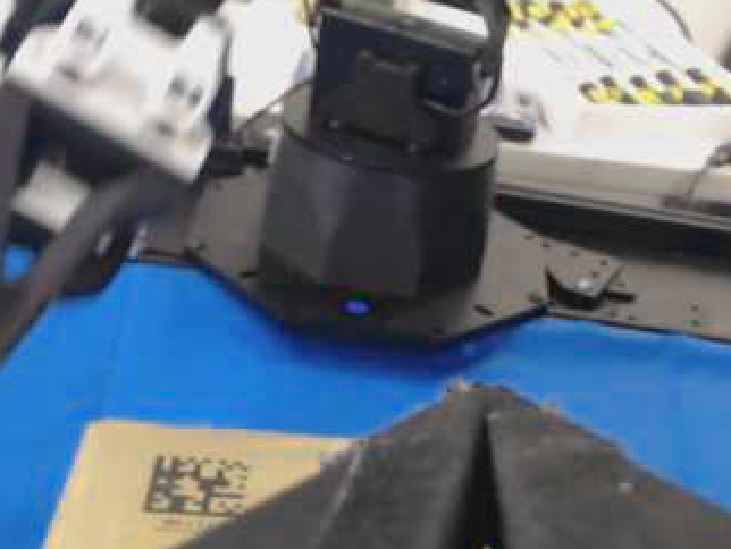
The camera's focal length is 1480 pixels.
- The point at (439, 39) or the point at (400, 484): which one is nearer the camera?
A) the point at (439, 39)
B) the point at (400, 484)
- B)
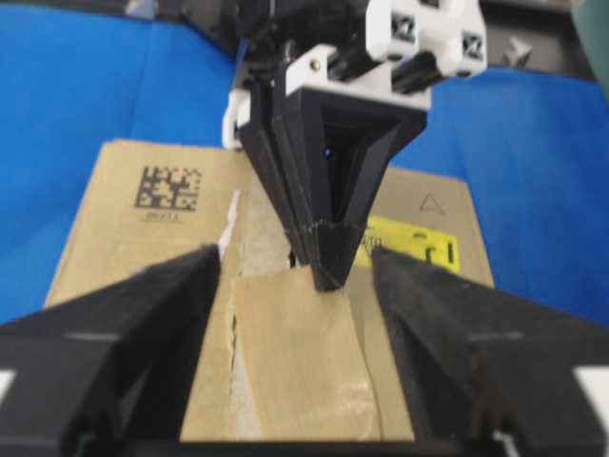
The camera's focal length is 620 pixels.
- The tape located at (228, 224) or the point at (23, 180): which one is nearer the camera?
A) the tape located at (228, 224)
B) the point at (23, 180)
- A)
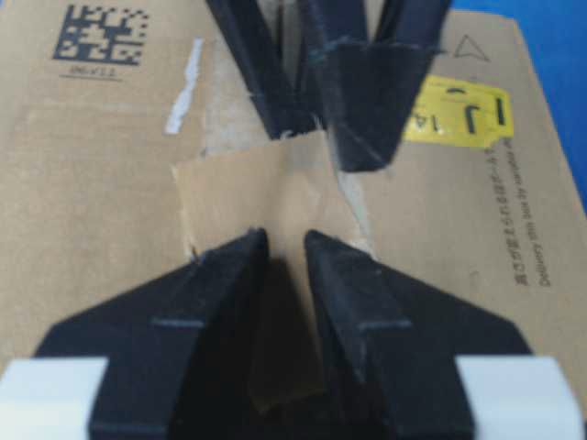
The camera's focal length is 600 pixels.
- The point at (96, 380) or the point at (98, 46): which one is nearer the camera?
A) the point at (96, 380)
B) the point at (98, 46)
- A)
